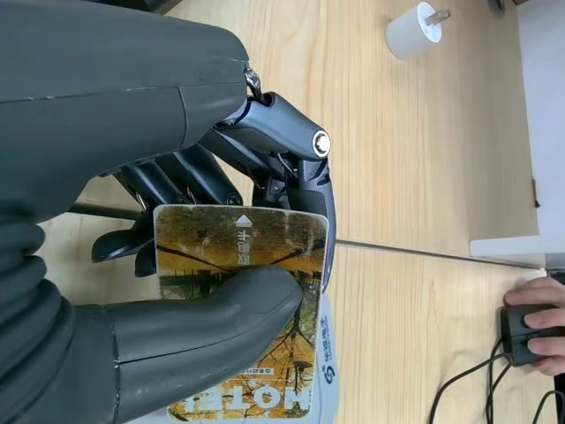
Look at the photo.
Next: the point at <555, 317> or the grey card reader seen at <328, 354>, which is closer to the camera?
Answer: grey card reader seen at <328, 354>
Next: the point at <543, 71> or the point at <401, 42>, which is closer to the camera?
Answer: point at <401, 42>
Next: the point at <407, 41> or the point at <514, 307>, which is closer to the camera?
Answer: point at <407, 41>
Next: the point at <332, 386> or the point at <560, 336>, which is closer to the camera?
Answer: point at <332, 386>
